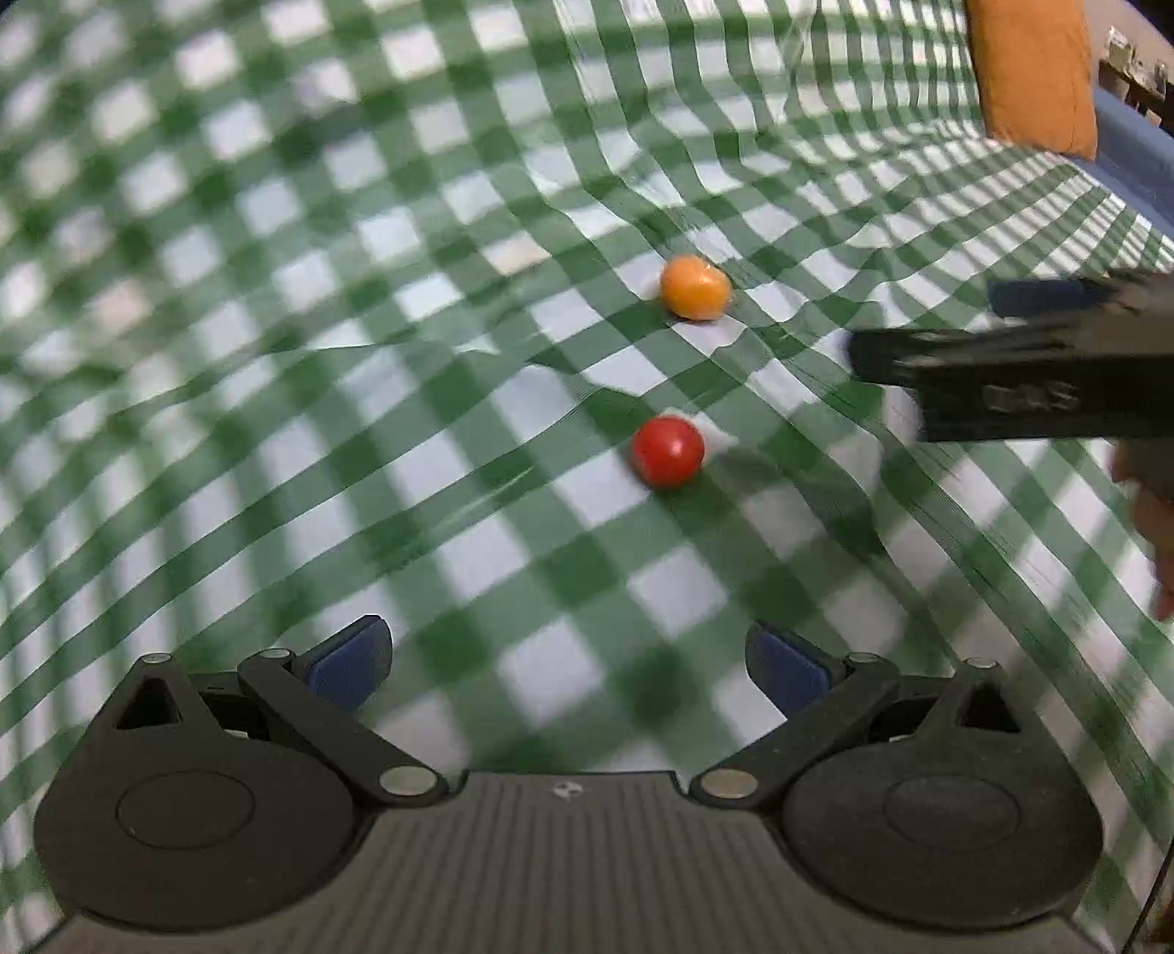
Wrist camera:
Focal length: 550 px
1. open gripper how much for the small red fruit located at x=668, y=451 (centimetres)? A rough figure will do.
Approx. 3 cm
2. For this image, determine the depth of the small orange fruit located at x=696, y=288. Answer in centimetres. A rough figure will do.
Approx. 27 cm
3. please estimate depth for the small red fruit located at x=668, y=451
Answer in centimetres. A rough figure will do.
Approx. 22 cm
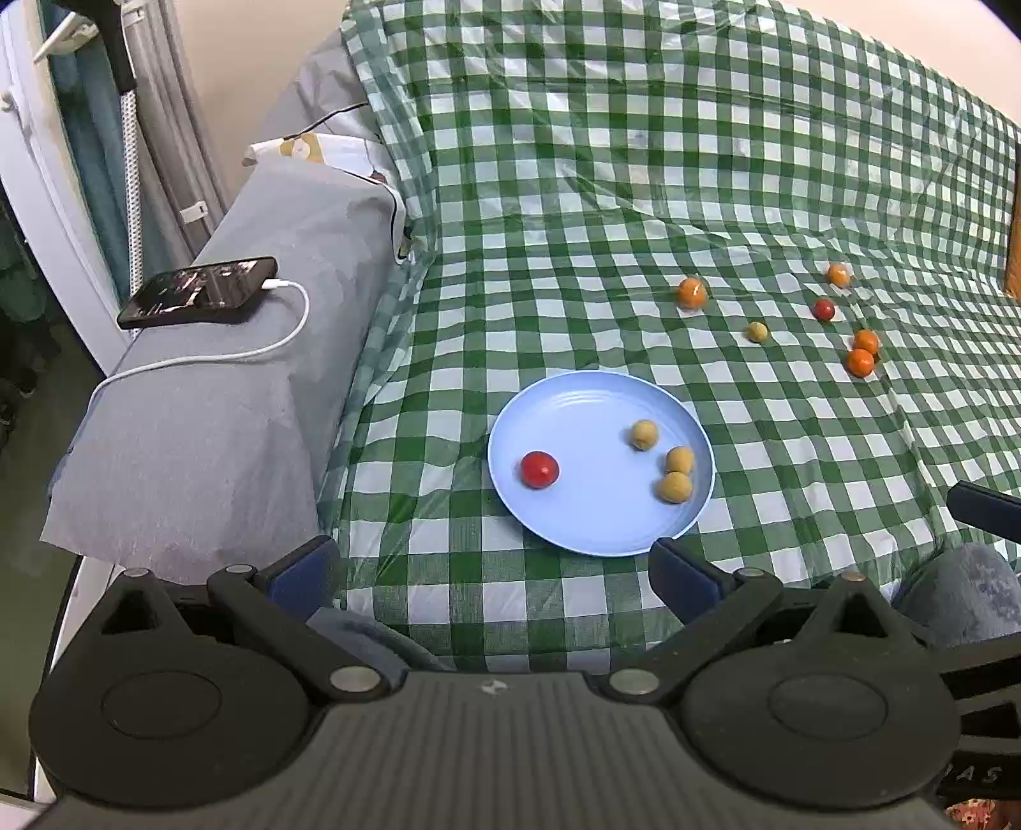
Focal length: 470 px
4. For this image, determine the depth of the small red fruit located at x=822, y=310. Answer in centimetres. A rough figure will do.
Approx. 52 cm
5. please estimate depth for the green-and-white checked cloth
Answer in centimetres. A rough figure will do.
Approx. 62 cm
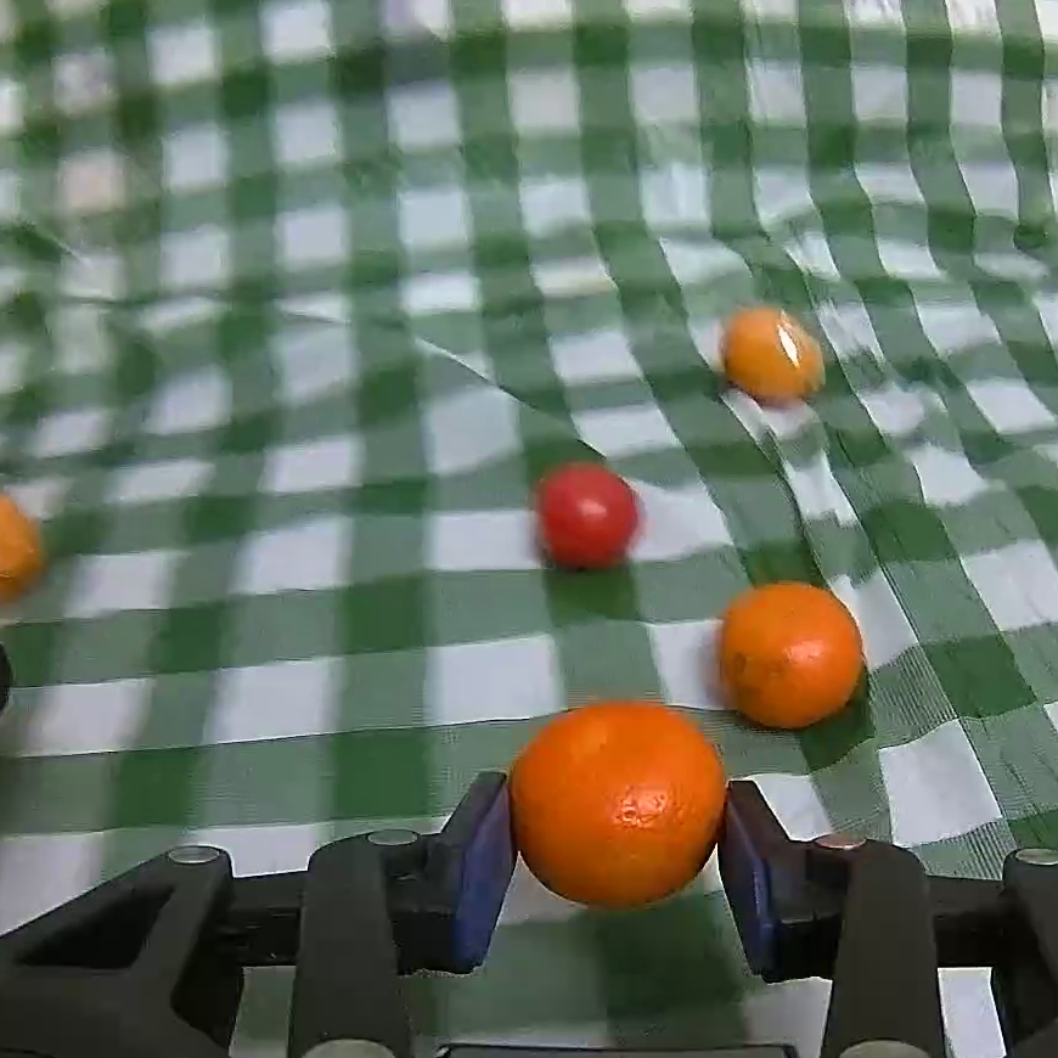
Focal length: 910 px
6. For this image, determine the depth of the orange. Answer in centimetres. A rough figure will do.
Approx. 12 cm
7. please estimate depth for the red fruit
Answer in centimetres. A rough figure will do.
Approx. 26 cm
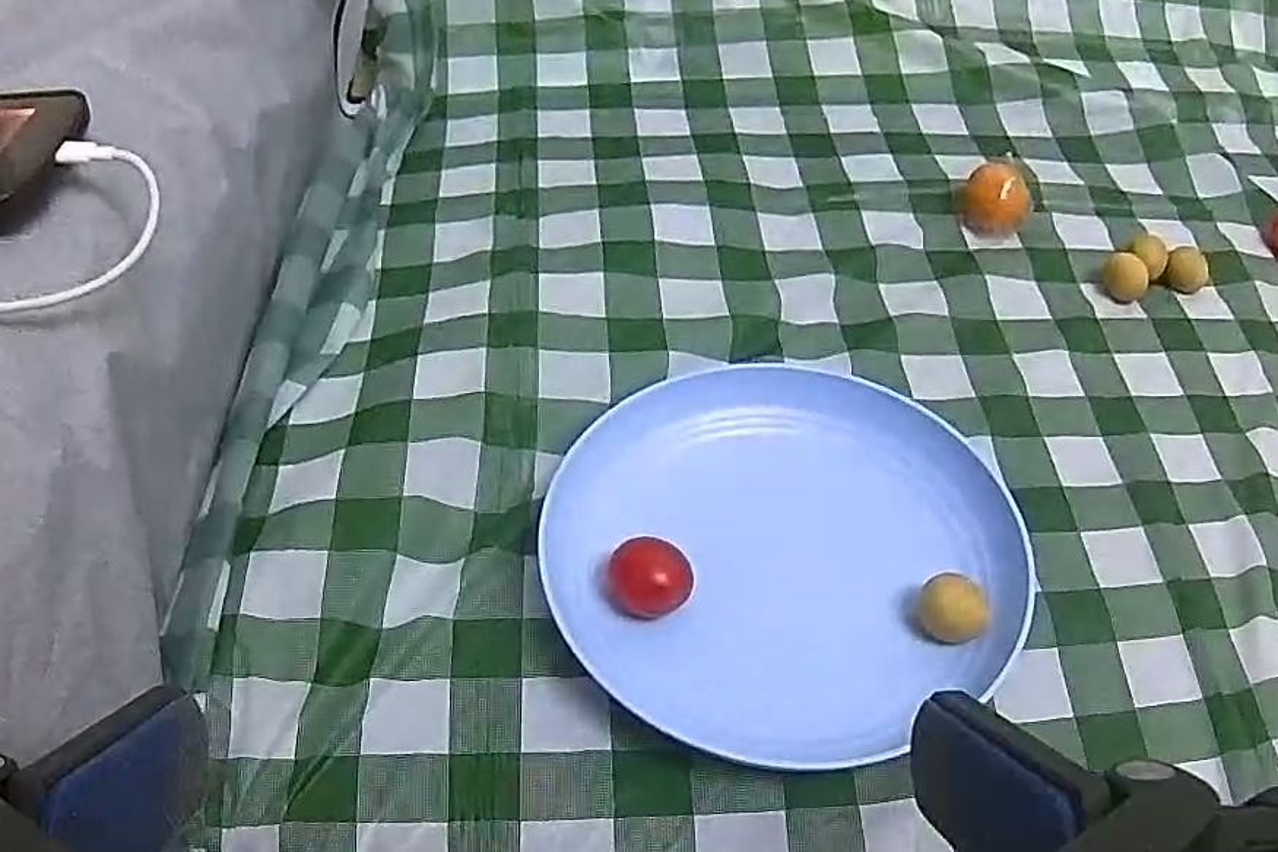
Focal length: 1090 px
8. For this image, determine the depth of the red fruit located at x=652, y=577. Answer in centimetres. A rough figure will do.
Approx. 40 cm
9. please estimate depth for the light blue plate
Answer in centimetres. A rough figure will do.
Approx. 45 cm
